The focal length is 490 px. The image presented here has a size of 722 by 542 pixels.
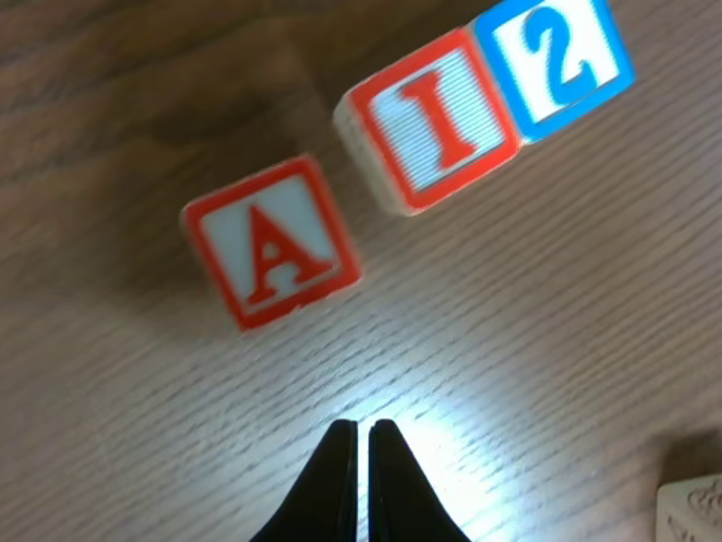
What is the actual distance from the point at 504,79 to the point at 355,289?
6.6 centimetres

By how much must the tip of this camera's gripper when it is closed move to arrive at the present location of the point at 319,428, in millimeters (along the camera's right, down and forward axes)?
(-11, 12, 49)

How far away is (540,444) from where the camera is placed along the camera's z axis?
0.16 metres

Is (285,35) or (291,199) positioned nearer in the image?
(291,199)

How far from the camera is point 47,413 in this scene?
5.18 inches

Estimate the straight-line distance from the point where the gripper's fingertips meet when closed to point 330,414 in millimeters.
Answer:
50

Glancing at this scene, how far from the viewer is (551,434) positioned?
0.16 metres

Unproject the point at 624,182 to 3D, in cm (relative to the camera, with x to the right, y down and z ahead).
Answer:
(7.9, -2.6, 14.5)

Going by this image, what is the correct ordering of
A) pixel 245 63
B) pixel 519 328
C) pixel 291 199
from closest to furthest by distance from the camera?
pixel 291 199 → pixel 245 63 → pixel 519 328

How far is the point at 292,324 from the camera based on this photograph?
13.7cm

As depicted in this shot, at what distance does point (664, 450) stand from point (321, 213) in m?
0.15

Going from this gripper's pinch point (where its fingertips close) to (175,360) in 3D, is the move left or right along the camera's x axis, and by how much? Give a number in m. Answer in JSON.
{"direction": "left", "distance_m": 0.050}

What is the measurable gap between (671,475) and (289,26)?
0.611 ft

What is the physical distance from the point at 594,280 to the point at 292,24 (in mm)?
113

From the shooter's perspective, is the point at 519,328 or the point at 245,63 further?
the point at 519,328

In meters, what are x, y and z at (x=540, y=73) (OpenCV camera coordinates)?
(0.039, -0.043, 0.105)

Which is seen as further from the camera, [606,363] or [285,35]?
[606,363]

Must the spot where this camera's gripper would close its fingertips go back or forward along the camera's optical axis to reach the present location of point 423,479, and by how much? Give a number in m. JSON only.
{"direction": "back", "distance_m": 0.026}

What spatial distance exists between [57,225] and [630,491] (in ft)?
0.64

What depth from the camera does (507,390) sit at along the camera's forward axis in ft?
0.49

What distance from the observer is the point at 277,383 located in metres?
0.14

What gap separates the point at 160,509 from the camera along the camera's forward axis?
141 mm

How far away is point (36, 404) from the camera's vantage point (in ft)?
0.43

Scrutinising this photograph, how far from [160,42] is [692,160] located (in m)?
0.15

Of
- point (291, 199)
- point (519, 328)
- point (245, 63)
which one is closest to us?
point (291, 199)

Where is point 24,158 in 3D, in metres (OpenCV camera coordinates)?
(-0.084, -0.028, 0.120)

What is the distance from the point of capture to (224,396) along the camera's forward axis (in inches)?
5.44
